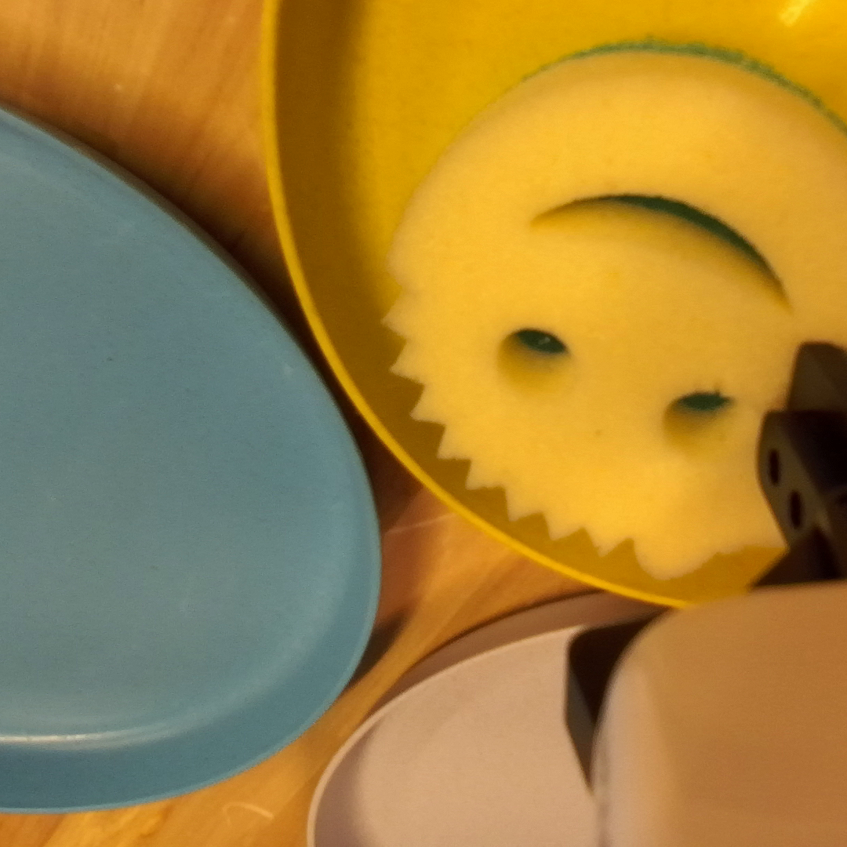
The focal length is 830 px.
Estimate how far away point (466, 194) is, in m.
0.15
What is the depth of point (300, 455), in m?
0.23
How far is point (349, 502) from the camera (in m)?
0.23
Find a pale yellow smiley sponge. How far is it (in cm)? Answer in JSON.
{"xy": [648, 239], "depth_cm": 14.9}
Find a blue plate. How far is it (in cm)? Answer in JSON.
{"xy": [73, 542], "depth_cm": 24.6}
